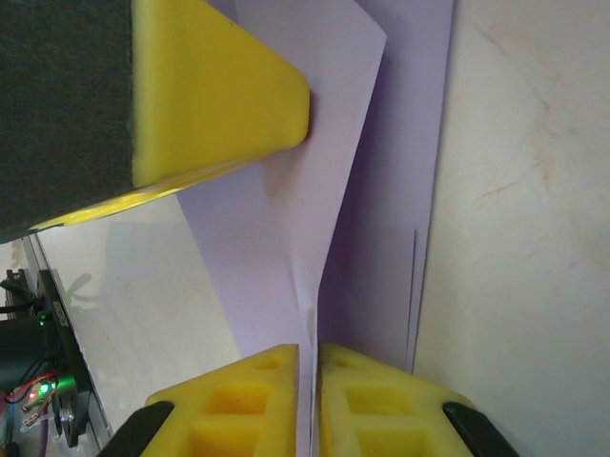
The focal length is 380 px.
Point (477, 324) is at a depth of 2.8 inches.
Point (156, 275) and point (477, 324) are 6.2 inches apart.
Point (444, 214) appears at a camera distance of 3.0 inches.
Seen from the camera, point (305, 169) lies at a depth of 4.0 inches.
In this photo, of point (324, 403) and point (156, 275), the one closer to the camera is point (324, 403).
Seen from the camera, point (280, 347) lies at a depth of 3.4 inches.
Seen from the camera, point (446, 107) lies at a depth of 2.9 inches.
